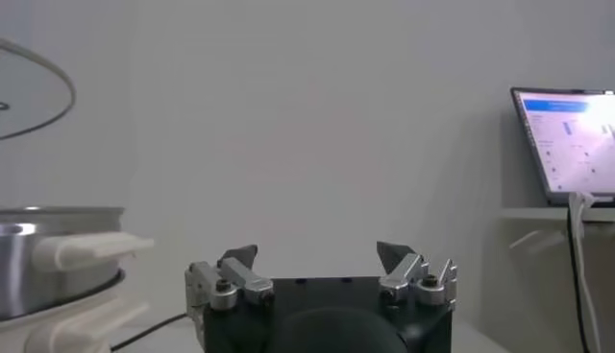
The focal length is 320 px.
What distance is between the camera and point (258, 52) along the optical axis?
652mm

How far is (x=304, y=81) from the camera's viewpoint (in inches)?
26.13

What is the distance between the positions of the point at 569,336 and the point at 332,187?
0.61m

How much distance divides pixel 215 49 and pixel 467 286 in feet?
2.37

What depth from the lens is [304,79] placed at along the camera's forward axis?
2.179 ft

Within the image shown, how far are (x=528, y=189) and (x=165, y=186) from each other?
0.78 m

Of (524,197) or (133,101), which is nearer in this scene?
(133,101)

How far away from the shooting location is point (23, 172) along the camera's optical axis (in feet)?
1.88

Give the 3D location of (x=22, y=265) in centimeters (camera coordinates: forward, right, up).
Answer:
(22.6, -20.7, -6.1)

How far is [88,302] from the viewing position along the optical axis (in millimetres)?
270

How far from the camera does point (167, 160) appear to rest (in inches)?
24.15

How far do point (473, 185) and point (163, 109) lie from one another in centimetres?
66.9

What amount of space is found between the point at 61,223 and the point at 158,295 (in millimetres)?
400

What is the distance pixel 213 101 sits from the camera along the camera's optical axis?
0.63 m

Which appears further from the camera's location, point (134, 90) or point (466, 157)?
point (466, 157)

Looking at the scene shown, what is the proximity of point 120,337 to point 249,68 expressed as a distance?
1.786ft

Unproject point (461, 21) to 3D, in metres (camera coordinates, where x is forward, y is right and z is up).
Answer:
(0.735, 0.350, 0.369)

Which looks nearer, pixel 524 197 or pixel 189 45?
pixel 189 45

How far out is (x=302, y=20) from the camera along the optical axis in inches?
26.49

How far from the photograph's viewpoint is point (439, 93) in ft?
2.33

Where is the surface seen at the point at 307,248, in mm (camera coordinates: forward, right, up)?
(641, -8, -138)
